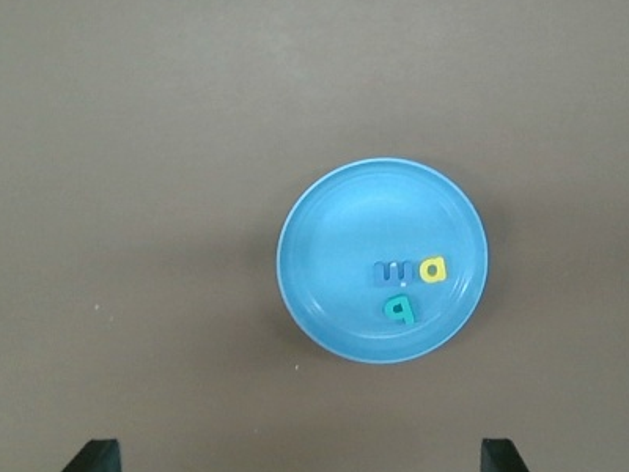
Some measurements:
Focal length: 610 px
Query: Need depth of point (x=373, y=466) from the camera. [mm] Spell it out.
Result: Six hundred thirty-six millimetres.
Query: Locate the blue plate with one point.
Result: (x=382, y=260)
